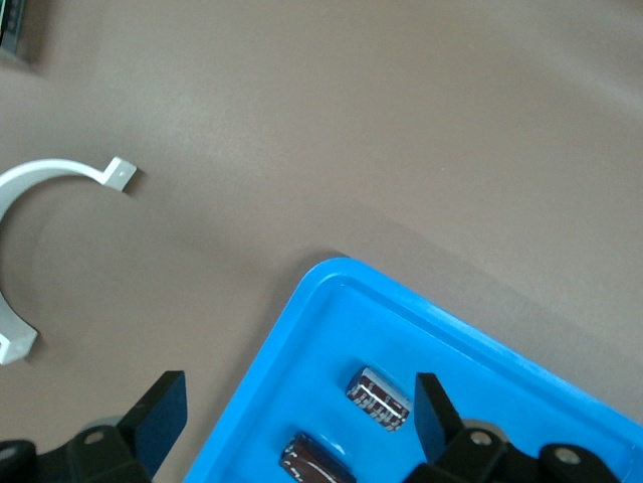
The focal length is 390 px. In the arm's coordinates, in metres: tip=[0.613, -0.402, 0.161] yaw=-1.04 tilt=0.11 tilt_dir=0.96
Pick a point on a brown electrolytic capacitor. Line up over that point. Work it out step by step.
Brown electrolytic capacitor: pixel (369, 391)
Spot straight below the gripper: (321, 321)
Offset right in the image ≈ 0.037 m
Offset up in the image ≈ -0.050 m
Image right, in the arm's axes = (cos(yaw), sin(yaw)) = (cos(-1.04), sin(-1.04)) = (0.506, -0.862)
Image up, in the arm's axes = (-sin(yaw), cos(yaw)) = (0.862, 0.506)
Move = offset right × image right + offset up × image up = 0.037 × (0.506, -0.862) + (-0.050) × (0.862, 0.506) = (-0.024, -0.057) m
Goal = tip + move = (0.613, -0.402) + (-0.024, -0.057) = (0.589, -0.459) m
Distance to move = √((-0.024)² + (-0.057)²) = 0.062 m
Lined up before moving (within 0.02 m)? 0.062 ≥ 0.02, so no
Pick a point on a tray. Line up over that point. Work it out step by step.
Tray: pixel (349, 319)
Spot straight below the gripper: (321, 321)
Offset right in the image ≈ 0.023 m
Offset up in the image ≈ 0.002 m
Image right, in the arm's axes = (cos(yaw), sin(yaw)) = (cos(-1.04), sin(-1.04)) = (0.506, -0.862)
Image up, in the arm's axes = (-sin(yaw), cos(yaw)) = (0.862, 0.506)
Move = offset right × image right + offset up × image up = 0.023 × (0.506, -0.862) + 0.002 × (0.862, 0.506) = (0.013, -0.019) m
Goal = tip + move = (0.613, -0.402) + (0.013, -0.019) = (0.626, -0.421) m
Distance to move = √(0.013² + (-0.019)²) = 0.023 m
Lined up before moving (within 0.02 m)? 0.023 ≥ 0.02, so no
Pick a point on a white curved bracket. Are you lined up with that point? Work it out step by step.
White curved bracket: pixel (18, 334)
Spot straight below the gripper: (321, 321)
Offset right in the image ≈ -0.261 m
Offset up in the image ≈ -0.007 m
Image right, in the arm's axes = (cos(yaw), sin(yaw)) = (cos(-1.04), sin(-1.04)) = (0.506, -0.862)
Image up, in the arm's axes = (-sin(yaw), cos(yaw)) = (0.862, 0.506)
Move = offset right × image right + offset up × image up = -0.261 × (0.506, -0.862) + (-0.007) × (0.862, 0.506) = (-0.138, 0.221) m
Goal = tip + move = (0.613, -0.402) + (-0.138, 0.221) = (0.475, -0.181) m
Distance to move = √((-0.138)² + 0.221²) = 0.261 m
Lined up (within 0.02 m)? 0.261 ≥ 0.02, so no
